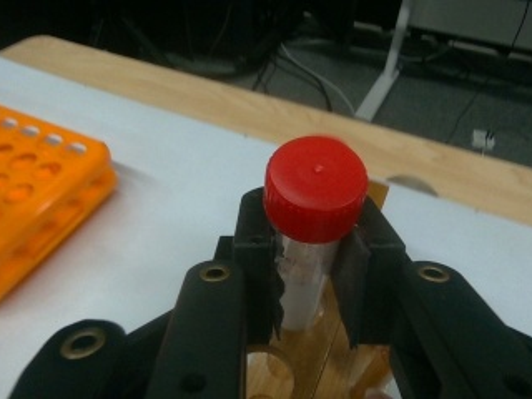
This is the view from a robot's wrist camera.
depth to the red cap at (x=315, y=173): 77 mm.
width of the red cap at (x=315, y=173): 21 mm.
